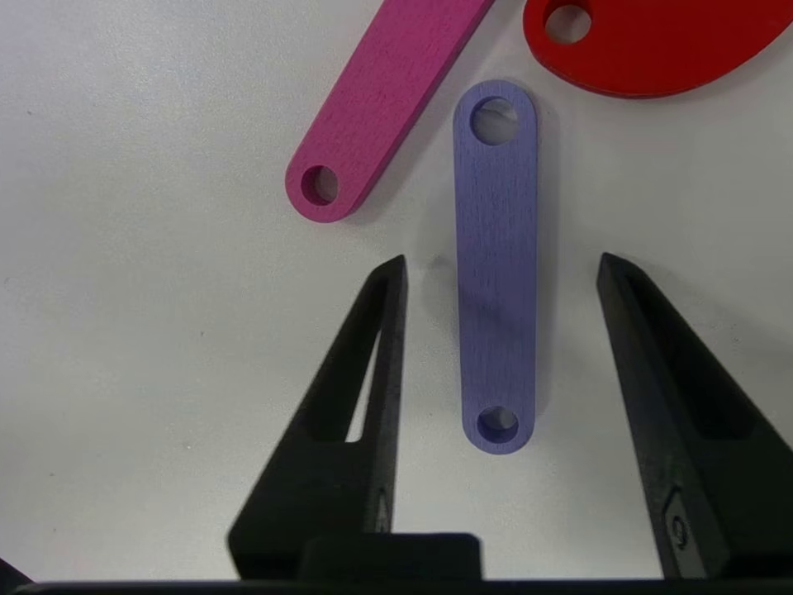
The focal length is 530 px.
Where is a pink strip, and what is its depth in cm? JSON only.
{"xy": [420, 30], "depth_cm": 11.0}
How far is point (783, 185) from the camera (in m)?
0.115
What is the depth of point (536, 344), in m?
0.131
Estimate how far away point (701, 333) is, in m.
0.125
